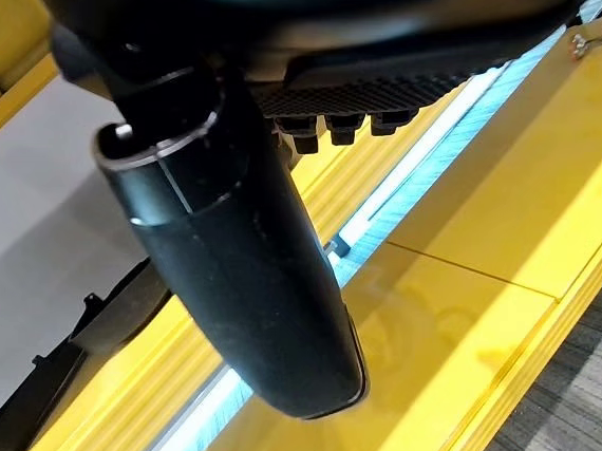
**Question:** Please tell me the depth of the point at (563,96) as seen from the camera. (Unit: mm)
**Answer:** 685mm or so.

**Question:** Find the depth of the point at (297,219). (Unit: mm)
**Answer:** Looks like 61mm.

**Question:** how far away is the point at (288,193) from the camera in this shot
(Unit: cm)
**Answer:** Close to 6.0cm.

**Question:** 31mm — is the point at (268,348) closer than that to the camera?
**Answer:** No.

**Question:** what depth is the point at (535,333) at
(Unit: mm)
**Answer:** Roughly 431mm from the viewpoint.

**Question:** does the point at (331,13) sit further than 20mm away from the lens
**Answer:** Yes.

